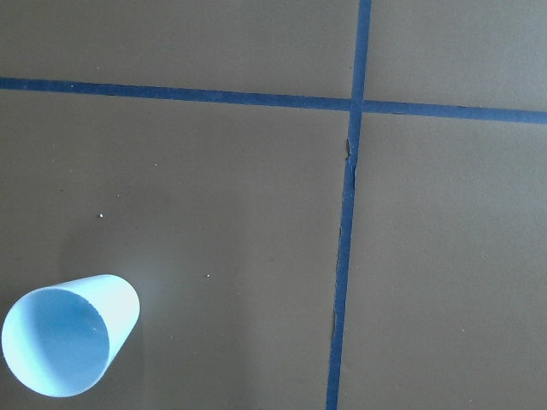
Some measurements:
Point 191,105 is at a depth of 33.8 centimeters.
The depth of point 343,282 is 34.4 centimeters.
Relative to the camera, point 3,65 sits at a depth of 33.9 centimeters.
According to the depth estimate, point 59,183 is 34.4 centimeters from the camera.
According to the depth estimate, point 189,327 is 34.9 centimeters from the camera.
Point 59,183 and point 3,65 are 11.2 centimeters apart.
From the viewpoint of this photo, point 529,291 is 34.1 centimeters away.
